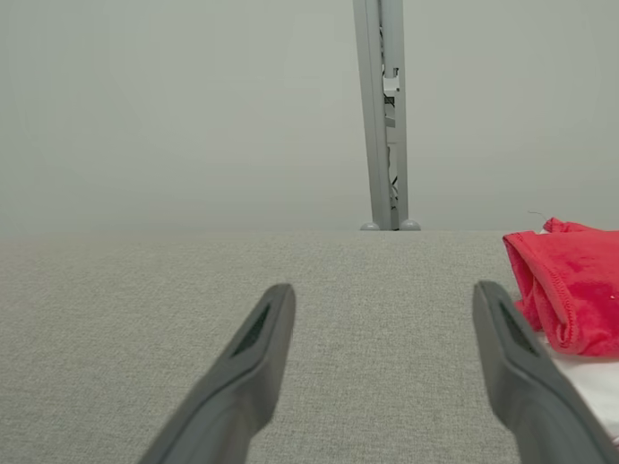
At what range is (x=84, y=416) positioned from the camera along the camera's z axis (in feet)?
1.000

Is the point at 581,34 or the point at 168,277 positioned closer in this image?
the point at 168,277

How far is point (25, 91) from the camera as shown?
879 mm

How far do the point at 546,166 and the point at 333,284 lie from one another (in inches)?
19.76

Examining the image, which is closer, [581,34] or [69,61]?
[581,34]

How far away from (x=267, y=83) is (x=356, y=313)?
20.68 inches

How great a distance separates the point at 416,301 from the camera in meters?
0.360

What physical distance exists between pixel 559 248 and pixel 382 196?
52.6 centimetres

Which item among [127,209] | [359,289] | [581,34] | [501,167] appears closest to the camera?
[359,289]

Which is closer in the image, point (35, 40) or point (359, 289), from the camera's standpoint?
point (359, 289)

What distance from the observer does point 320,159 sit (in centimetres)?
79.9

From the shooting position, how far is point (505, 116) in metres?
0.683

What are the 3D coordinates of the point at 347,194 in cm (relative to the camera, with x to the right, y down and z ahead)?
(6.9, -6.9, 81.7)

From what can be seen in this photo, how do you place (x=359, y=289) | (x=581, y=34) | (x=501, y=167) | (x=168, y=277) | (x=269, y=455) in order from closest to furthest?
1. (x=269, y=455)
2. (x=359, y=289)
3. (x=168, y=277)
4. (x=581, y=34)
5. (x=501, y=167)

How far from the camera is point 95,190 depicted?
0.943m

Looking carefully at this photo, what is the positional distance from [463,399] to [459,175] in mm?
554

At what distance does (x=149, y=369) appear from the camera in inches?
13.26

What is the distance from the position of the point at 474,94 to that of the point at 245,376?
705 millimetres

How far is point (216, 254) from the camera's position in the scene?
49.9cm

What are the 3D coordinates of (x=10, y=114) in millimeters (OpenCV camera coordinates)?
(-551, -218, 911)

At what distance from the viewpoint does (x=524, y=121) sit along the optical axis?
678 mm

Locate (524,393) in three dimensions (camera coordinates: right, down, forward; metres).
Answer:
(0.039, 0.029, 0.073)

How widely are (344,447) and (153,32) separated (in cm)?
74.1
